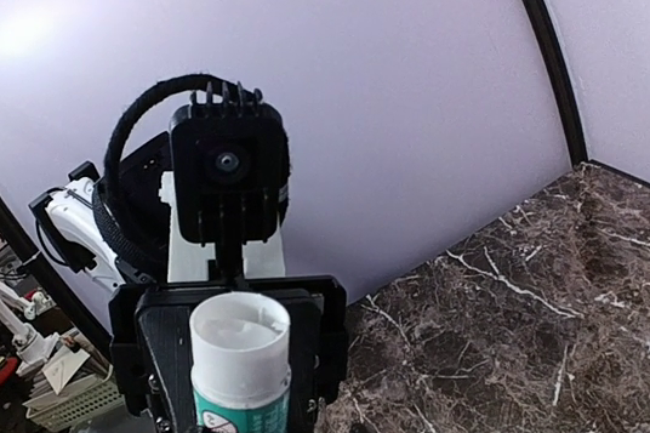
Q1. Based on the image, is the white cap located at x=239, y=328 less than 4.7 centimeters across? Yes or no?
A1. yes

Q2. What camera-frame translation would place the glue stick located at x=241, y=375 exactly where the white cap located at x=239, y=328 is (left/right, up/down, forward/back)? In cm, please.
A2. left 0.1 centimeters / up 0.9 centimeters / forward 0.6 centimeters

